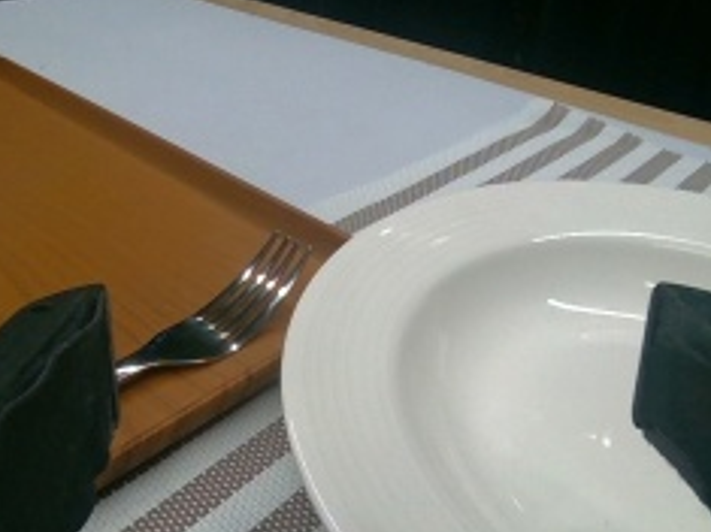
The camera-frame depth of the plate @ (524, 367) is 0.207m.
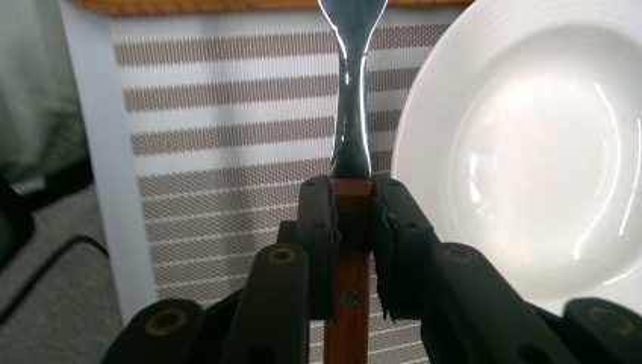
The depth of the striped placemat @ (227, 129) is 0.182m.
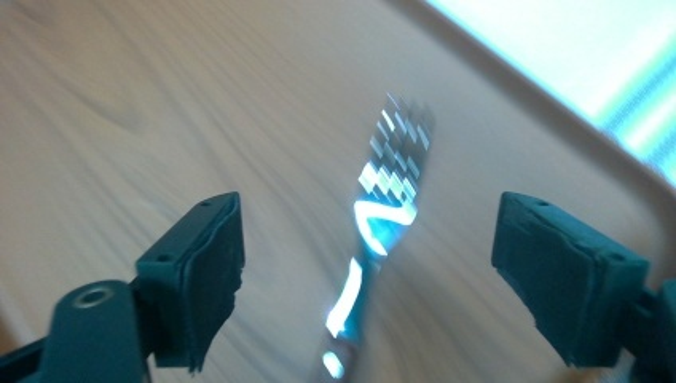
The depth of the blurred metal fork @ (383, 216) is 0.164m.
